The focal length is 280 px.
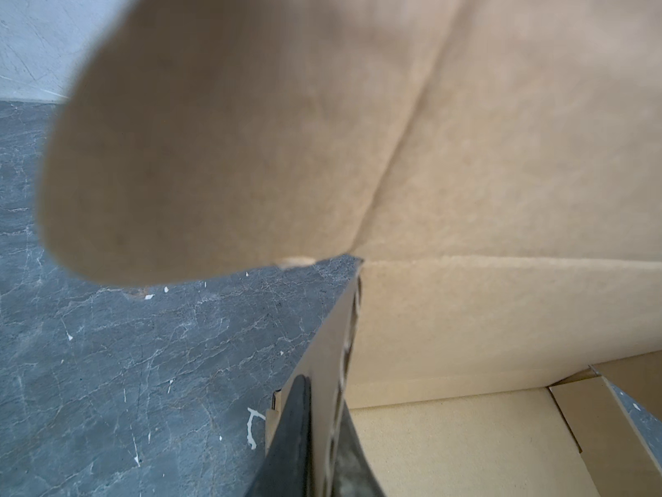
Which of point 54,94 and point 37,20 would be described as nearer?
point 37,20

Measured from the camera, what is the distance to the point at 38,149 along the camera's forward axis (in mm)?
290

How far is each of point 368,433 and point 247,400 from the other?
0.098 m

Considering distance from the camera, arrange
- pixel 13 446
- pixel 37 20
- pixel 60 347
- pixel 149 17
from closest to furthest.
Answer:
1. pixel 149 17
2. pixel 13 446
3. pixel 60 347
4. pixel 37 20

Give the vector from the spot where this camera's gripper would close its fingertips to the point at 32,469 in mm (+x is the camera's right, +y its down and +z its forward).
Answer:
(-183, 84, 75)

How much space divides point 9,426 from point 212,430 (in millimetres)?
129

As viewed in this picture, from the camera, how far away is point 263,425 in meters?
0.216

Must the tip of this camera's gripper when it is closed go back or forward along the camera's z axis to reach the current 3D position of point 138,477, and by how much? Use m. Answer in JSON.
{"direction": "forward", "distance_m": 0.086}

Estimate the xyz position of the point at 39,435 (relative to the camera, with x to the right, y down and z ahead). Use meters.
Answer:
(-0.194, 0.116, 0.179)

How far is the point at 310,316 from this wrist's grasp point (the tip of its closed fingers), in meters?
0.176

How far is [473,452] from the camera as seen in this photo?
26.0 cm

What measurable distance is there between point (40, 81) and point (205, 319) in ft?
1.270

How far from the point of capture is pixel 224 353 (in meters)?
0.235

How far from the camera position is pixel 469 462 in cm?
25.5

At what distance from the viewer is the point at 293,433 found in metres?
0.071

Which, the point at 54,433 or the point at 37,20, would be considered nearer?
the point at 54,433

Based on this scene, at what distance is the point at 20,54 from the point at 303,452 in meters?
0.522

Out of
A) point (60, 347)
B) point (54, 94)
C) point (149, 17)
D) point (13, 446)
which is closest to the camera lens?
point (149, 17)

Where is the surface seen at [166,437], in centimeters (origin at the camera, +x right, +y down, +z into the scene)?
(-11.8, 12.5, 19.7)

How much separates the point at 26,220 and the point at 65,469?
0.693 feet

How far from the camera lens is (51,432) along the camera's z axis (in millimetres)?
182

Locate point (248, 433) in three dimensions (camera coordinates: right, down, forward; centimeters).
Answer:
(-6.2, 12.9, 21.1)

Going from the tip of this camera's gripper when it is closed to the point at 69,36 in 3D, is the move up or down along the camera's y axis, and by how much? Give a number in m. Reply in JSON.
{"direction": "up", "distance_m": 0.289}

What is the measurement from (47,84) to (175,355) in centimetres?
39.5

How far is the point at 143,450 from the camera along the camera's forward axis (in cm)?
19.0

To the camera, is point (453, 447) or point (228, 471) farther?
point (453, 447)

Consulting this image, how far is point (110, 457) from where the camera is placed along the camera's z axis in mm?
184
